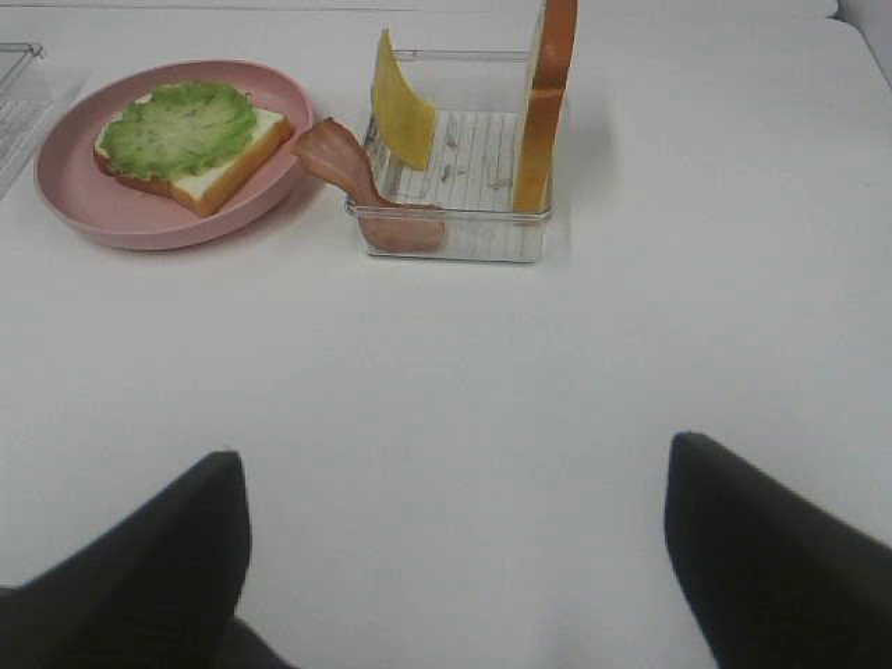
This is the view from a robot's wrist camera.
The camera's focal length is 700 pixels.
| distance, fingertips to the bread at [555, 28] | 345 mm |
